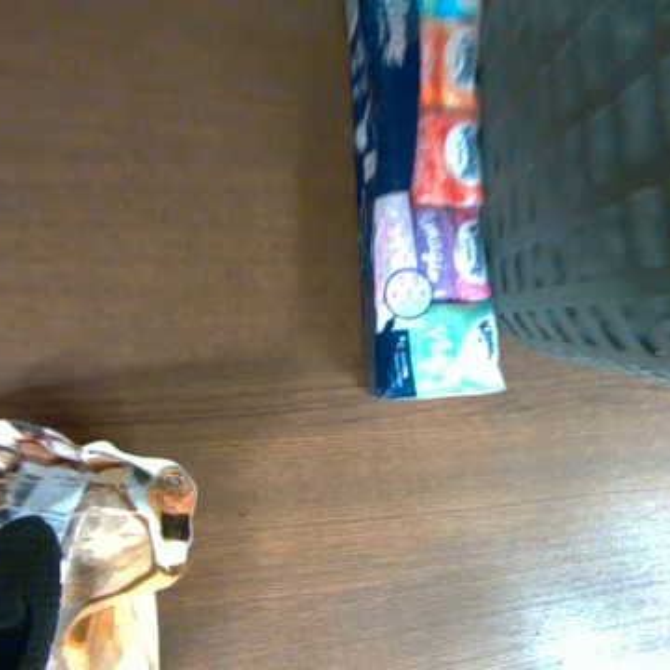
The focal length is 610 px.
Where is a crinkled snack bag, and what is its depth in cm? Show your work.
Pixel: (447, 170)
Edges: (447, 205), (451, 112)
Apparent size = √((451 − 447)² + (205 − 112)²) = 93 px
True size ≈ 5.3 cm
Distance = focal length × true size / apparent size = 610 × 5.3 / 93 = 34.8 cm
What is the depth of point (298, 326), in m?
0.372
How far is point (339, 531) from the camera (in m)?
0.374
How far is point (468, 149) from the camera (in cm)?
34.2
